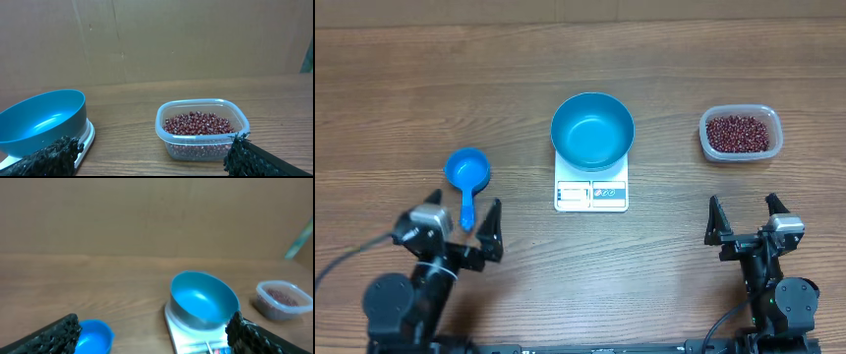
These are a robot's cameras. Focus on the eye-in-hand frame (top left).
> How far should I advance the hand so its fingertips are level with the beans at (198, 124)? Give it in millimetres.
179mm.
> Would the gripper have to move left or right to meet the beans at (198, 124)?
Right.
